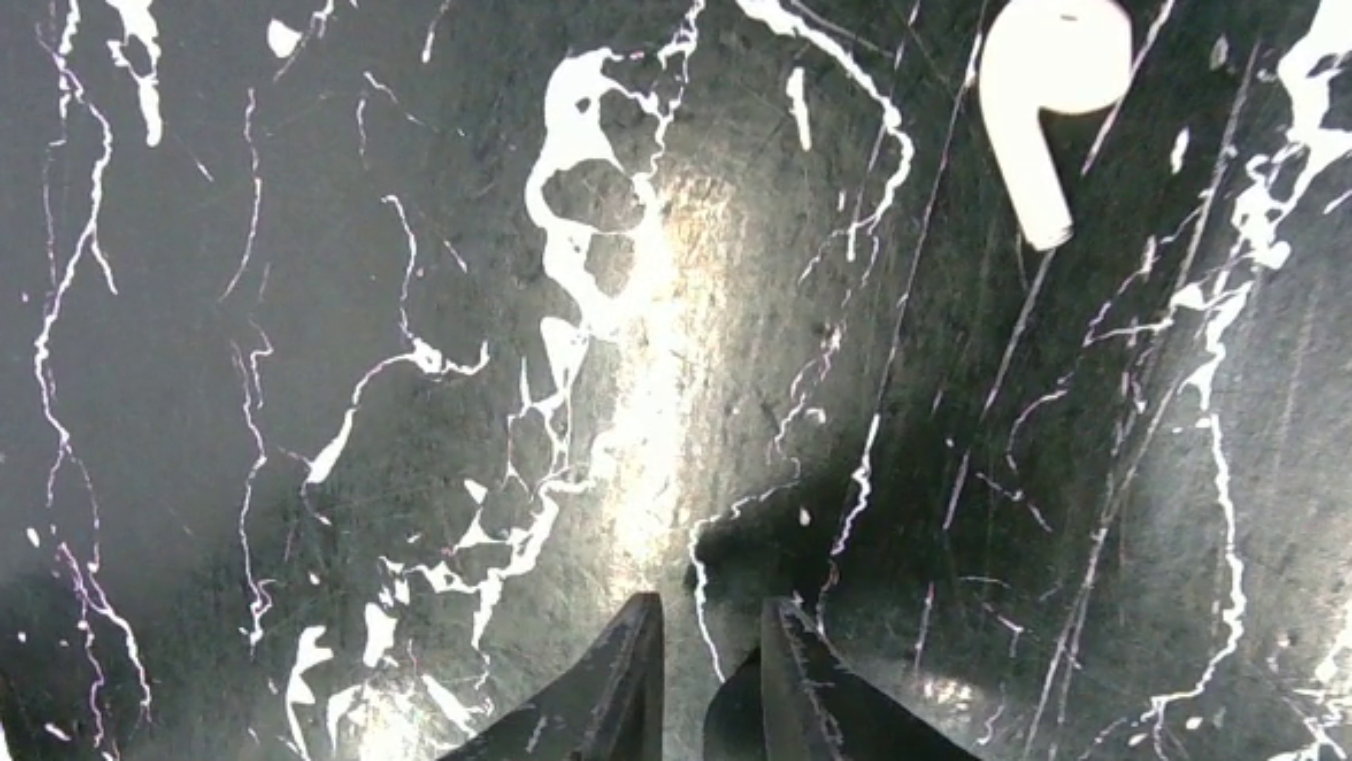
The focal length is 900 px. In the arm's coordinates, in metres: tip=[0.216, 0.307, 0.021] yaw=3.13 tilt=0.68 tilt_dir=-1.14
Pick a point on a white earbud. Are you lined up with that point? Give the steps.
White earbud: at (1058, 49)
Going straight down, the gripper lands at: (726, 597)
Offset right in the picture ≈ 0.048 m
Offset up in the picture ≈ 0.083 m
Picture right, in the arm's axes = (cos(yaw), sin(yaw)) = (cos(3.13), sin(3.13)) = (-1.000, 0.012)
Picture up, in the arm's axes = (-sin(yaw), cos(yaw)) = (-0.012, -1.000)
Move = offset right * picture right + offset up * picture up = 0.048 * (-1.000, 0.012) + 0.083 * (-0.012, -1.000) = (-0.049, -0.082) m
New position = tip + move = (0.216, 0.307) + (-0.049, -0.082) = (0.167, 0.225) m
Length of the move = sqrt((-0.049)^2 + (-0.082)^2) = 0.096 m
Lined up (within 0.02 m)? 0.096 >= 0.02, so no
